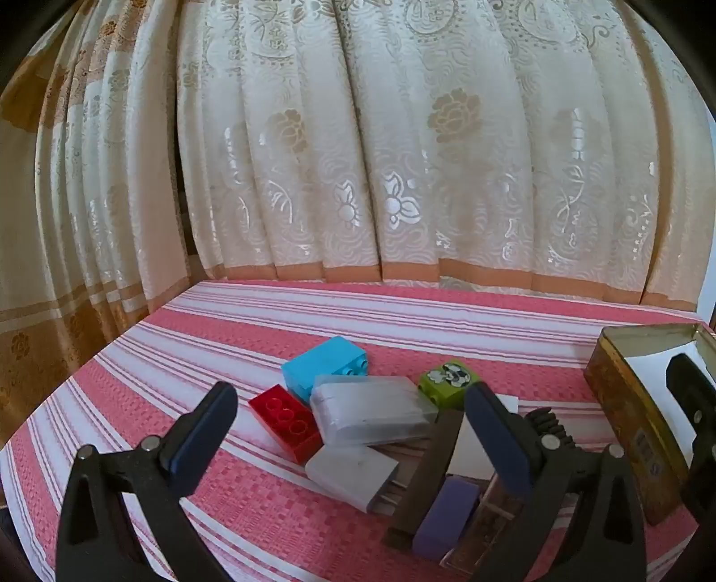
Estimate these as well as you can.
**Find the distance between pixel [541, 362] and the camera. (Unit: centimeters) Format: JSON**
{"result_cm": 23.3}

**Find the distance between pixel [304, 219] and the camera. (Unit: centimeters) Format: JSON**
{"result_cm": 42.5}

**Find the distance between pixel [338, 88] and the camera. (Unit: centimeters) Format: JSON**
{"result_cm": 28.7}

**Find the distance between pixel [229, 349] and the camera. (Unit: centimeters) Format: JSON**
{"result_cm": 30.0}

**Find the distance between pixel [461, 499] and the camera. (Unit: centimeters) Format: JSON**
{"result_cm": 10.3}

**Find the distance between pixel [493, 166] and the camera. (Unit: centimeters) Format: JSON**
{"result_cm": 29.8}

